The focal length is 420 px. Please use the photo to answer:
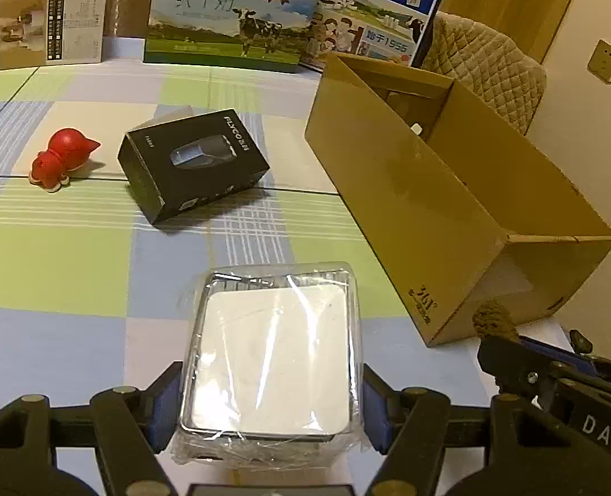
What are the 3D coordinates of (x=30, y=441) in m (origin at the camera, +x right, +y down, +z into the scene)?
(-0.053, 0.037, 0.063)

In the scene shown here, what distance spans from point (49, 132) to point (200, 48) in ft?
1.010

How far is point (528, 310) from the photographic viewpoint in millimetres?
378

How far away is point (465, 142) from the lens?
0.557 m

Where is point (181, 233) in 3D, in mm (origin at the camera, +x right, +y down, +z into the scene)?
(-111, -13, 366)

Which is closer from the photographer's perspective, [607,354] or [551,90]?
[607,354]

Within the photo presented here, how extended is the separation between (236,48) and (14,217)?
0.474 meters

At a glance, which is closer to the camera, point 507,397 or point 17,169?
point 507,397

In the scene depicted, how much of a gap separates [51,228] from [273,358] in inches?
11.46

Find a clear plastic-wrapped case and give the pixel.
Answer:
(270,357)

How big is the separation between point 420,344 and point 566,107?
0.878 meters

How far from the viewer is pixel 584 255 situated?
0.338 metres

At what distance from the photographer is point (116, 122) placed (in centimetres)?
46.7

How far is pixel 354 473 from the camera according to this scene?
0.248 m

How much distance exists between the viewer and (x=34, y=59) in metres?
0.515

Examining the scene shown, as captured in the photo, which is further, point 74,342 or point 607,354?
point 607,354

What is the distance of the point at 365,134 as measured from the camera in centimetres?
41.5

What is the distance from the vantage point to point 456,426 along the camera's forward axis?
0.091 meters
